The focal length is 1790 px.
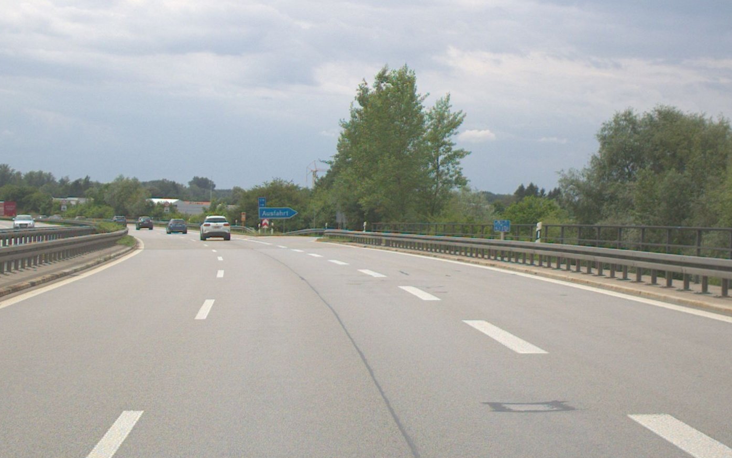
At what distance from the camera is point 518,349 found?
778 inches

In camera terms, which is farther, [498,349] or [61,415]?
[498,349]

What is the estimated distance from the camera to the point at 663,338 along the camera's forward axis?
21551 mm

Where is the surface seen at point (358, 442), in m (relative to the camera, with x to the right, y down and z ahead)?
(-0.05, 1.41, 11.96)

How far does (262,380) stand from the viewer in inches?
650

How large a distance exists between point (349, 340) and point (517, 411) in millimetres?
7744

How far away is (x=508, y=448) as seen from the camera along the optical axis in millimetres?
11568

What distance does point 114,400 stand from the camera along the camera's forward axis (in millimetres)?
14638

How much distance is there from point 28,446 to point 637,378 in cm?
663

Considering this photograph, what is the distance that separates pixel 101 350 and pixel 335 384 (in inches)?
180

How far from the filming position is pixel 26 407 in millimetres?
14094

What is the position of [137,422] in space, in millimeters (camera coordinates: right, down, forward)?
(-1669, 1408, 13082)

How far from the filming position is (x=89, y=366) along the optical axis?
17897mm

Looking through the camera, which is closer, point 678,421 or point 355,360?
point 678,421

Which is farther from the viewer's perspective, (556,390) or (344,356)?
(344,356)

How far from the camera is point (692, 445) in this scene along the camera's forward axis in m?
11.7

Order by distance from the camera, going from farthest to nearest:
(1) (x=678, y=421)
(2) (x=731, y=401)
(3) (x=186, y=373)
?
(3) (x=186, y=373)
(2) (x=731, y=401)
(1) (x=678, y=421)

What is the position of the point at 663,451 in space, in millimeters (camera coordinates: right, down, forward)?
(1888, 1402, 11439)

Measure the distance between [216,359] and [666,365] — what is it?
15.3 ft

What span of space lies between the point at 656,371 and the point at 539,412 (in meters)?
3.66

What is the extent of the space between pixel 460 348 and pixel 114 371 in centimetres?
462

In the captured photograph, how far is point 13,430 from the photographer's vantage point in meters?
12.7

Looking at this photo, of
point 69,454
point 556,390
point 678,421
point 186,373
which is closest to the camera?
point 69,454
